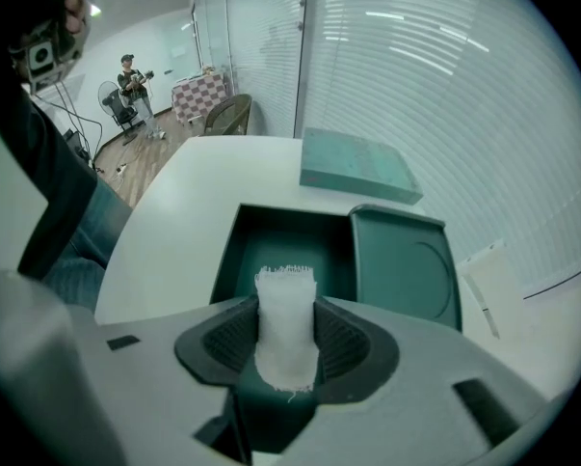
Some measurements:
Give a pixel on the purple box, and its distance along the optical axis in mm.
No purple box visible.

please estimate depth for pixel (322, 253)
Approximately 200 mm.

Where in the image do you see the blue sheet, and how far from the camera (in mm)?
No blue sheet in this image.

At which pixel can you see the open green box, and how far away, in mm?
(264, 245), 200 mm

